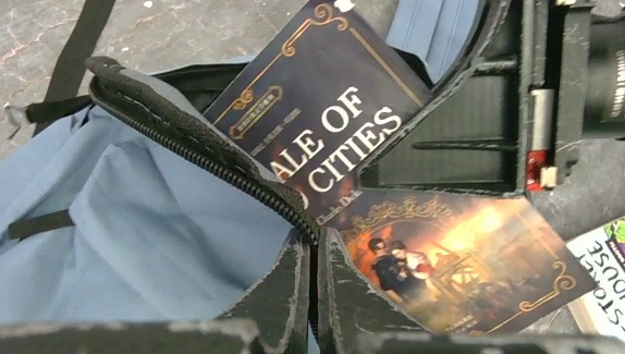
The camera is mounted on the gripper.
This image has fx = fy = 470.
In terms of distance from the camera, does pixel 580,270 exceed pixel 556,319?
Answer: no
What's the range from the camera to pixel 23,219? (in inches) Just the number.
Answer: 12.6
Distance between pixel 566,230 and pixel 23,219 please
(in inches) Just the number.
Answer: 17.8
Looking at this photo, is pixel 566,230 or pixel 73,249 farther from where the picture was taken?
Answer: pixel 566,230
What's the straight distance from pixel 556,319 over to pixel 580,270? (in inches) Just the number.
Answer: 7.5
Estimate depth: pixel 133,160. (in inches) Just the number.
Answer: 12.4
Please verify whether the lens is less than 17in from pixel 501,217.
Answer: yes
